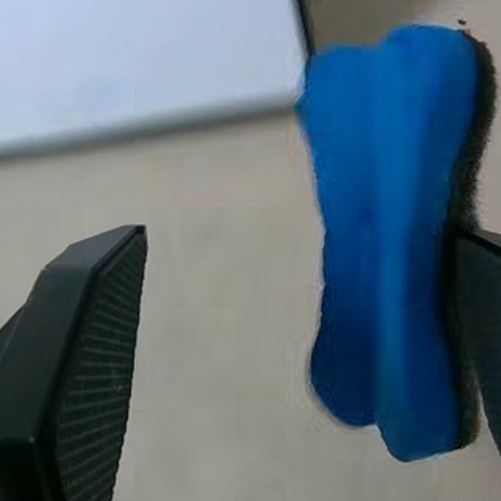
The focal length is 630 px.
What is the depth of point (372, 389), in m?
0.10
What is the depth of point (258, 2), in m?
0.21
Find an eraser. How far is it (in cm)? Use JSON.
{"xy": [386, 237], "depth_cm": 9.5}
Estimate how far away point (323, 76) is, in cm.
10.0
